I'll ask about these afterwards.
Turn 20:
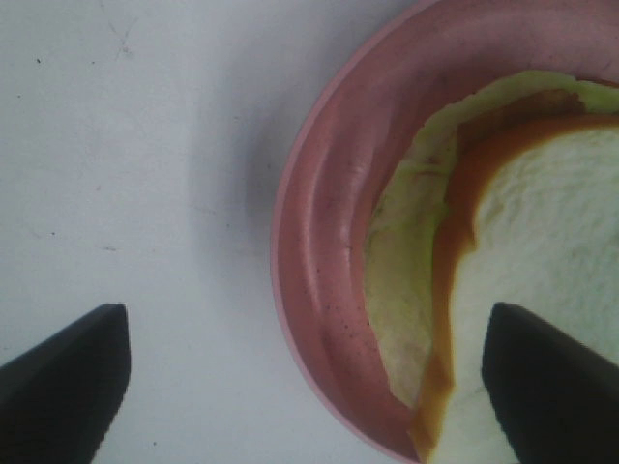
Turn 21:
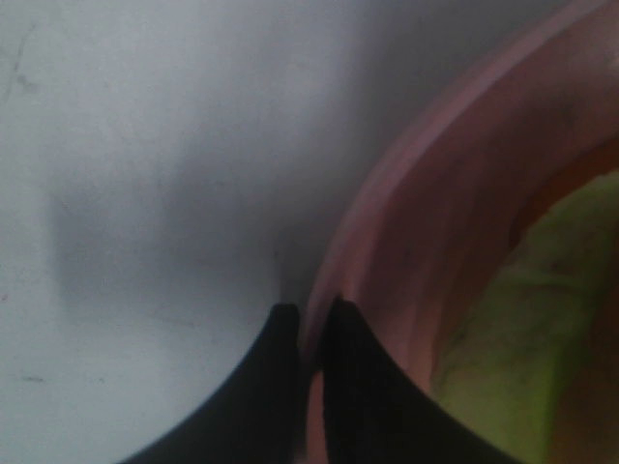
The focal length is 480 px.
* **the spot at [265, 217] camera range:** 12 cm
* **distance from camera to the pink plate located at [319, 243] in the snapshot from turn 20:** 21 cm
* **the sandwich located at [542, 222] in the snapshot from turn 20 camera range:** 17 cm
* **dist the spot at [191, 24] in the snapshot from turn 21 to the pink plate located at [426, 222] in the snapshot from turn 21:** 7 cm
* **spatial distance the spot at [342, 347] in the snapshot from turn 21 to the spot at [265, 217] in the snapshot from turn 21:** 4 cm
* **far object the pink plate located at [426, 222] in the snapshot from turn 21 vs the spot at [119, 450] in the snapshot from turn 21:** the spot at [119, 450] in the snapshot from turn 21
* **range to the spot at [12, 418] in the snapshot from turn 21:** 13 cm
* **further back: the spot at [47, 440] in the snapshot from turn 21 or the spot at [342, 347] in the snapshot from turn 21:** the spot at [47, 440] in the snapshot from turn 21
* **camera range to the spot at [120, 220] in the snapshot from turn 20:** 20 cm
